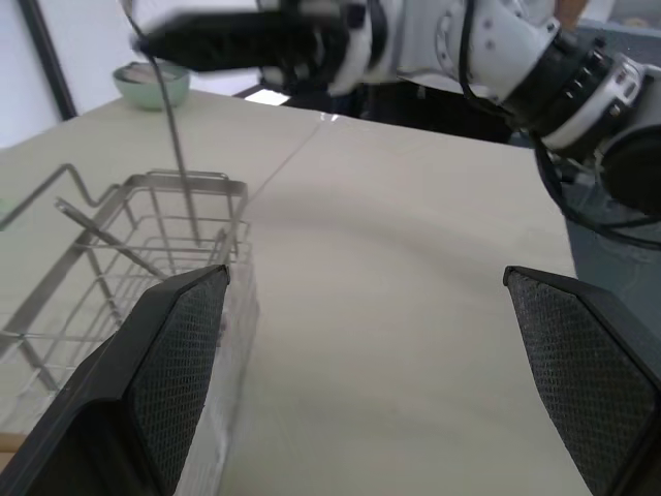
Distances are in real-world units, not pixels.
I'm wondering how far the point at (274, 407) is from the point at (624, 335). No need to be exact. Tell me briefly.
Around 27 centimeters.
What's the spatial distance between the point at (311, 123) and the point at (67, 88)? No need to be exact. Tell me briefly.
Estimated: 55 centimeters.
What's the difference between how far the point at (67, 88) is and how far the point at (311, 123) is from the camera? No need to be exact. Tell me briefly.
I'd say 13 centimeters.
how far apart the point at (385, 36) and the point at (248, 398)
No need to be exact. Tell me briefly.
Best guess: 27 centimeters.
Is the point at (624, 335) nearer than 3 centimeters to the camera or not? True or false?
false
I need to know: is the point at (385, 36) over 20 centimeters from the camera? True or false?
true
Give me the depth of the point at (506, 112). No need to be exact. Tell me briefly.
Depth: 28 centimeters.
